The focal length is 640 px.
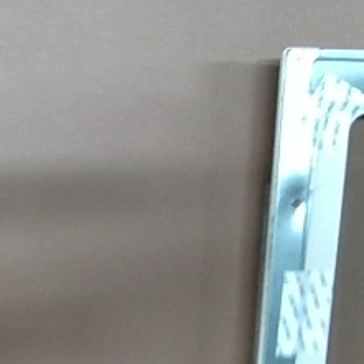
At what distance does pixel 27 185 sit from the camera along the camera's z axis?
36.6 centimetres

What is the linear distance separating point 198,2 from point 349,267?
193 mm

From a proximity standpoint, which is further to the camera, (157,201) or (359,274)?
(359,274)

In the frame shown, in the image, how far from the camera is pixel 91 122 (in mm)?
373

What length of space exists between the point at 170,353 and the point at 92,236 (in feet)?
0.30

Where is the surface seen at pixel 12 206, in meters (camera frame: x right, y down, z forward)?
(-0.100, 0.014, 0.364)

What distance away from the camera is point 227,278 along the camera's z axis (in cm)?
40.8

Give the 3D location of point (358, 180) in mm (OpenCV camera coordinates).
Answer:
(108, 0, 425)

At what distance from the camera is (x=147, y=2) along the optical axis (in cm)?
37.5

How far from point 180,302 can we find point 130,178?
0.278ft

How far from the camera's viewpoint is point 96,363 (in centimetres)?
38.9

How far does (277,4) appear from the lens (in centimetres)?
39.7

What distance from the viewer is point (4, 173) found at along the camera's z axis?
1.185 ft

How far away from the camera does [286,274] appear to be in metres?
0.38

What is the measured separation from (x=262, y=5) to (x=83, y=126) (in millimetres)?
127

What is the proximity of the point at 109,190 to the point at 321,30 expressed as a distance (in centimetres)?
15.9

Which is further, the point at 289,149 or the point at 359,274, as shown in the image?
the point at 359,274

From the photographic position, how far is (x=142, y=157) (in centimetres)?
38.4

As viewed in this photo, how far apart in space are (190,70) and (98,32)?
0.06 metres

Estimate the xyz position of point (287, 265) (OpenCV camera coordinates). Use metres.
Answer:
(0.059, 0.049, 0.378)
